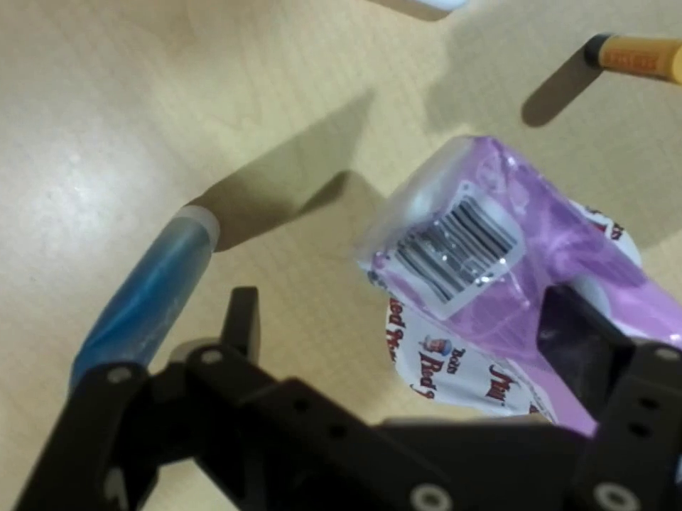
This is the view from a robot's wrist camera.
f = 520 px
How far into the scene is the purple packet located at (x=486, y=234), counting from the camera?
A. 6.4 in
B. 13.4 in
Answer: A.
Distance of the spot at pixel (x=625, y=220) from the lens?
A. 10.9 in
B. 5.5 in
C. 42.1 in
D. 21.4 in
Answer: A.
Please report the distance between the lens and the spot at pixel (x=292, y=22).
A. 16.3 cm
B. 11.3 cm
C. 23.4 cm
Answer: C.
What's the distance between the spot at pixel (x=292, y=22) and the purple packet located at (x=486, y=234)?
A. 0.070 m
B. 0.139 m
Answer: B.
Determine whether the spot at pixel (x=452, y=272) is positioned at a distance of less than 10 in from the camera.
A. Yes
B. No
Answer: A.
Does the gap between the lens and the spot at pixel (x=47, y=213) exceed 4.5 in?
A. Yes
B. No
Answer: A.
